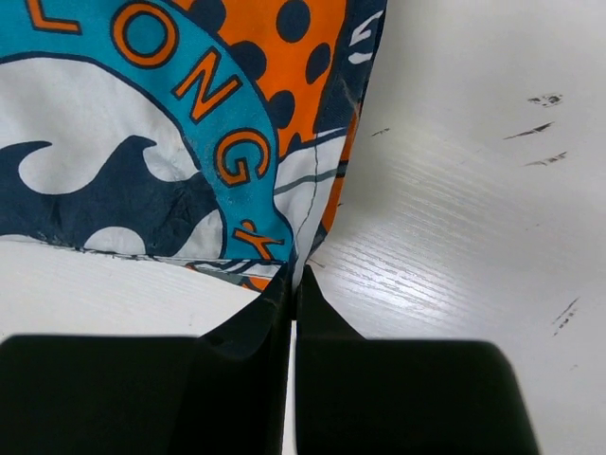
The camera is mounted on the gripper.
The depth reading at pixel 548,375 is 7.3 in.
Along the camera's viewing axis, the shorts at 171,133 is 5.6 in out.
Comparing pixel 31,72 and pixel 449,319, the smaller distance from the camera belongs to pixel 31,72.
